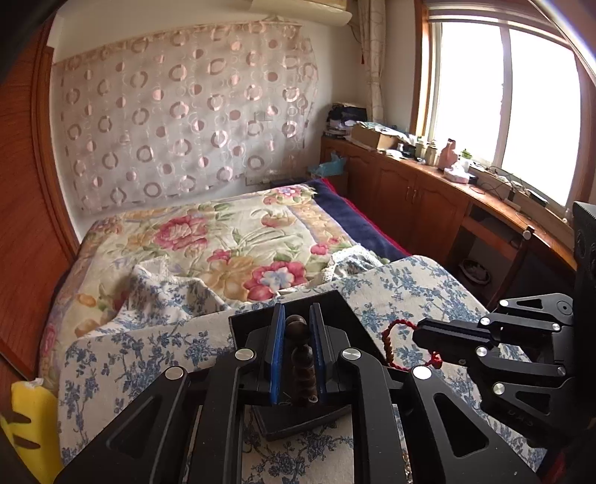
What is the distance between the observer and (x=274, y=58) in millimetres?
1390

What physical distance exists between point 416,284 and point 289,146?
1895 mm

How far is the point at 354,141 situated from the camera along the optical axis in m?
1.699

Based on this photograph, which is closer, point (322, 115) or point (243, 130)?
point (243, 130)

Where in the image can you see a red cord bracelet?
[394, 346]

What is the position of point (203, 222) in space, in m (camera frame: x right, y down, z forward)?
(-0.459, -0.149, 1.042)

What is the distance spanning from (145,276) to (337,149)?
1816 millimetres

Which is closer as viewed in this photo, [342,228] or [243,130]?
[342,228]

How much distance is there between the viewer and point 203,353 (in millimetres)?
243

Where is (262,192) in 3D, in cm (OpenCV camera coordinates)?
(-21.3, -36.5, 132.4)

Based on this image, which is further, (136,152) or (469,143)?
(136,152)

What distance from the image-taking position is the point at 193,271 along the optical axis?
2.480ft

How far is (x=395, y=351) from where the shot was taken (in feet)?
0.833

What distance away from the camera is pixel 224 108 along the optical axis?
1.515 meters

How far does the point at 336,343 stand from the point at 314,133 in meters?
2.232

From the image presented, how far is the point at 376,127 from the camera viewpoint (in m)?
1.485

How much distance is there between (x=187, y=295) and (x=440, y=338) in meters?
0.693

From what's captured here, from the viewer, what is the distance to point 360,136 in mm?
1618
